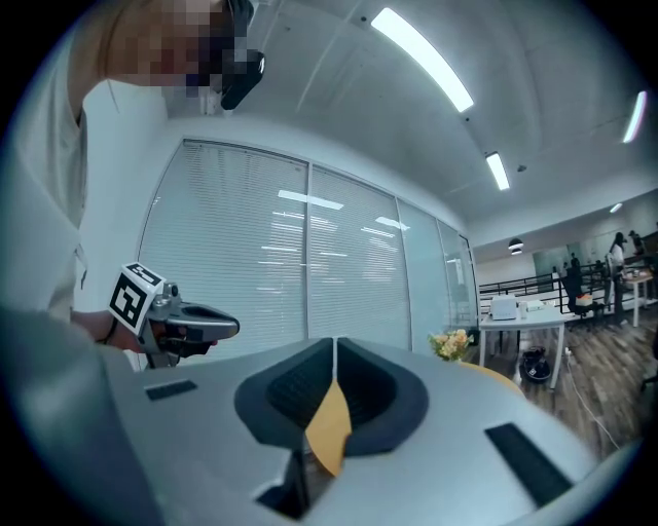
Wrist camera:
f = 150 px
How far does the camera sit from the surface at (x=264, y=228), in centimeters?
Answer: roughly 97.2 cm
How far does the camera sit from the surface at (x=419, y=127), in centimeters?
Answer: roughly 184.0 cm
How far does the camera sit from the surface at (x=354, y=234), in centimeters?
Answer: roughly 133.8 cm
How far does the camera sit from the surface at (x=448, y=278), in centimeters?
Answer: roughly 218.3 cm
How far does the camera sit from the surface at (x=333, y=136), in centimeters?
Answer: roughly 149.1 cm
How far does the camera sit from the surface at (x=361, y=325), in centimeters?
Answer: roughly 119.0 cm
